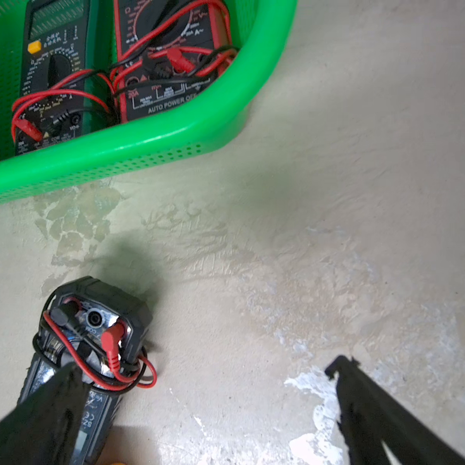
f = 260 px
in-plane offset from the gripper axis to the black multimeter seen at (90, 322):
8.0 centimeters to the left, 4.2 centimeters down.
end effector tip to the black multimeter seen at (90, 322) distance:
11.3 centimeters.
